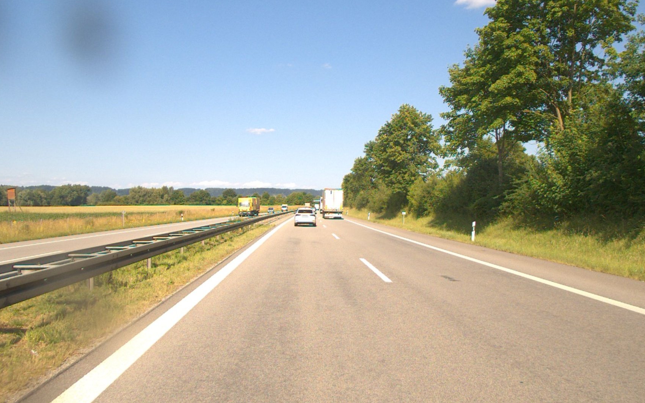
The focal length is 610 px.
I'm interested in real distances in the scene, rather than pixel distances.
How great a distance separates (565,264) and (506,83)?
1352cm

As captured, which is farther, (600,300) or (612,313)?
(600,300)

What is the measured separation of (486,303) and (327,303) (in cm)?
266

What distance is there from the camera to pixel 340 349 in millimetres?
6672

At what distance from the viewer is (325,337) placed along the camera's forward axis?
7148 millimetres

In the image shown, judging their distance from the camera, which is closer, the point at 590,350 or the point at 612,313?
the point at 590,350

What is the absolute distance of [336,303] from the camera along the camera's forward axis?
9.84 metres

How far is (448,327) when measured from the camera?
7.96 m

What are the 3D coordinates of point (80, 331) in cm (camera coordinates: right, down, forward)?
(-281, 145, 707)

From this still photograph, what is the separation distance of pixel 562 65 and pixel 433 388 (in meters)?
28.4

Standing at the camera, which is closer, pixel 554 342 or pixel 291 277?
pixel 554 342

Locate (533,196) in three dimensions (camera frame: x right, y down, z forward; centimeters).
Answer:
(1100, -22, 3215)

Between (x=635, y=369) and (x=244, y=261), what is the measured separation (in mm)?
12398

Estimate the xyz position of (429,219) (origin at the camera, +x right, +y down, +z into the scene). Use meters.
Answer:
(9.40, 1.54, 54.21)

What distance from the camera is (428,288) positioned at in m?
11.9

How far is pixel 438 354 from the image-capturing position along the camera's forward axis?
648 centimetres

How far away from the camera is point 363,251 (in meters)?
21.3

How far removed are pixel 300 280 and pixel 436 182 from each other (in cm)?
4685

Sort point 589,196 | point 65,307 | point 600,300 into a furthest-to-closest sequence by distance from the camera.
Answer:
point 589,196
point 600,300
point 65,307

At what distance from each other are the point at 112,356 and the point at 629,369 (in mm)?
5124

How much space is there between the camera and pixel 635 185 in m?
23.0

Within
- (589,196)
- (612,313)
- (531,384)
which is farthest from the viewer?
(589,196)

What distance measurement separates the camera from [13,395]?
4880 millimetres
